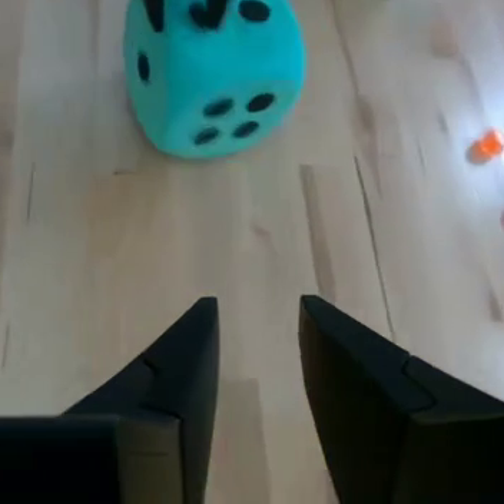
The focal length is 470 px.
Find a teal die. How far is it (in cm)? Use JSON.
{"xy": [215, 53], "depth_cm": 22.2}
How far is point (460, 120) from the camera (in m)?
0.368
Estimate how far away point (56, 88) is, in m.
0.289
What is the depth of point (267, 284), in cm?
27.6
